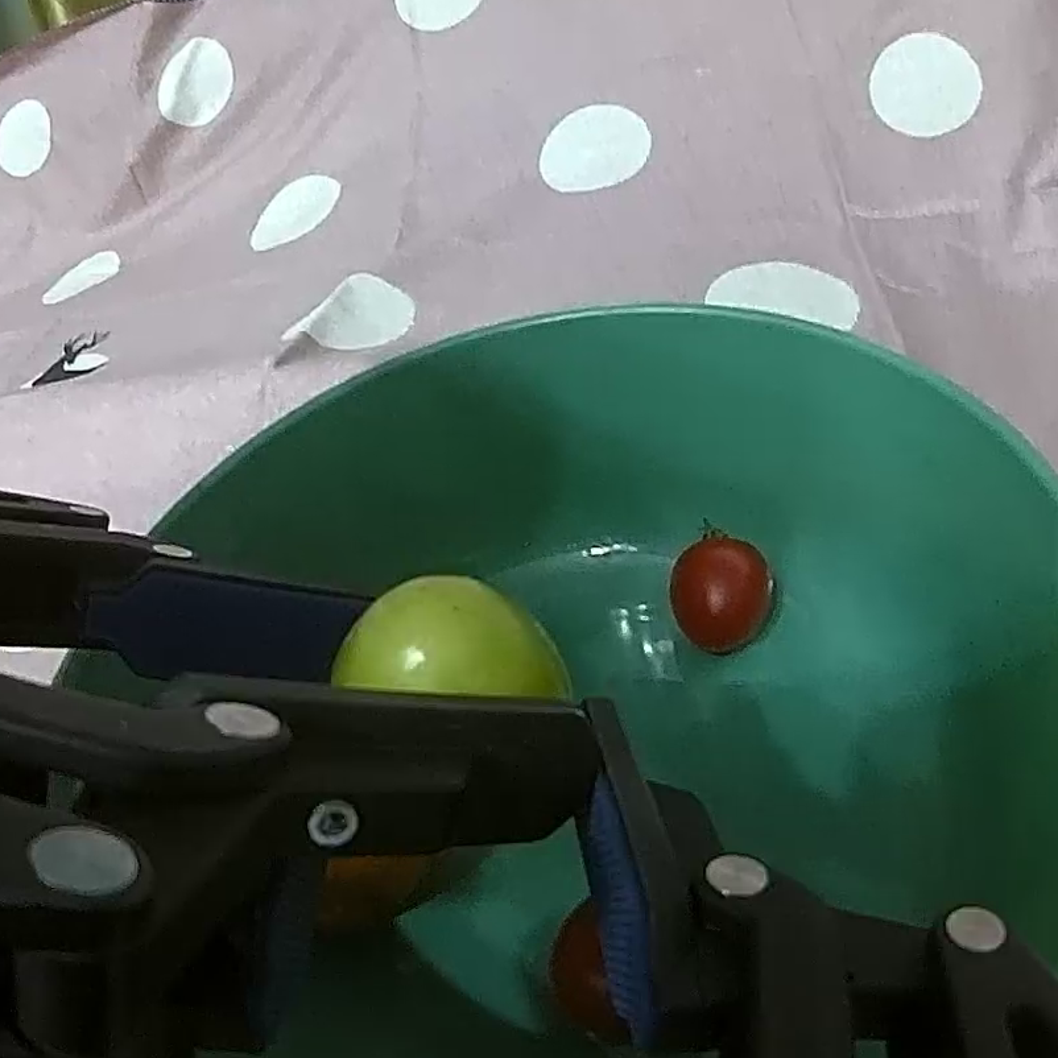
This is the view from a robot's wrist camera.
### Rotate this picture by 180°. Which side is the red tomato at (718, 581) on relative to the green fruit at (439, 635), right or left?
Left

### If the photo were mistakenly rotated 180 degrees and then flipped left-to-right, which side of centre would the green bowl at (930, 730) be on, right or left?
Right

### If the gripper drifted off the green fruit at (439, 635) and ended up over the red tomato at (718, 581), which way did it drift, left or right?
Right

